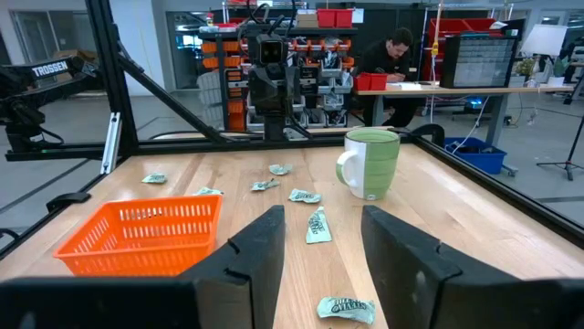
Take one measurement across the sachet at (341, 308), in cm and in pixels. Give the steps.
Real size ≈ 5.3 cm
Opposite edges: (318, 306), (375, 312)
Apparent size = √((375 - 318)² + (312 - 306)²) = 57 px
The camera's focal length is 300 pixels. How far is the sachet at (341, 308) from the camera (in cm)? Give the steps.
Distance from the camera = focal length · real size / apparent size = 300 · 5.3 / 57 = 27.9 cm
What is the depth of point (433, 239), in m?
0.077
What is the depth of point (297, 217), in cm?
44.9
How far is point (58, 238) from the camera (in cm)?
40.6
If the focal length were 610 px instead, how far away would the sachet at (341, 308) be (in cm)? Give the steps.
Distance from the camera = focal length · real size / apparent size = 610 · 5.3 / 57 = 56.7 cm
